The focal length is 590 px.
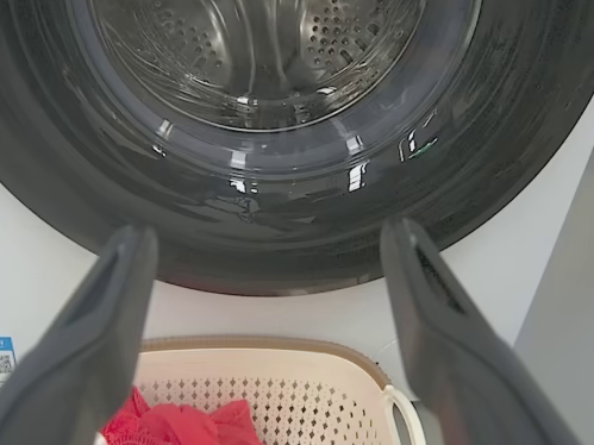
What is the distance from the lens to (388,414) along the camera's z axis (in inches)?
20.86

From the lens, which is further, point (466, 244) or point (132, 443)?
point (466, 244)

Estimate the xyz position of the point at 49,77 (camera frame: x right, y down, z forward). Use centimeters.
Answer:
(-16.8, -9.7, 38.6)

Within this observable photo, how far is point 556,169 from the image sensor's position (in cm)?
51.1

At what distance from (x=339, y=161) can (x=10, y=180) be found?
0.251 metres

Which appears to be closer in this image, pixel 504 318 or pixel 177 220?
pixel 177 220

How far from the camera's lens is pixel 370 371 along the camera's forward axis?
55.4 cm

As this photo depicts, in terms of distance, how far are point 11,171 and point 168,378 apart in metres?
0.255

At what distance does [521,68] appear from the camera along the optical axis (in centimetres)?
40.7

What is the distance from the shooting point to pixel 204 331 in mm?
573

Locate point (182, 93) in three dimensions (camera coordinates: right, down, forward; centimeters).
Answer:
(-9.1, -10.1, 45.4)

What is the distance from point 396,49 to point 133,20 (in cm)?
20.4

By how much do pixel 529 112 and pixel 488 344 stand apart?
0.382 metres

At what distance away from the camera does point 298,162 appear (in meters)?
0.493

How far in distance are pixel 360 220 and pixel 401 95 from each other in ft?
0.352

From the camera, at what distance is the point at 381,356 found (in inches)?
24.27

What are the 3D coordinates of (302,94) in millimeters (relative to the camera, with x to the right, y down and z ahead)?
(4, -105, 476)

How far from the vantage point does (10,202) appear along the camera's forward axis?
458 mm

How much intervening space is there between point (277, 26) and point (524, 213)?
27.5cm

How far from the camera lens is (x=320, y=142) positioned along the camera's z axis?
1.629 feet

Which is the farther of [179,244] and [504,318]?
[504,318]
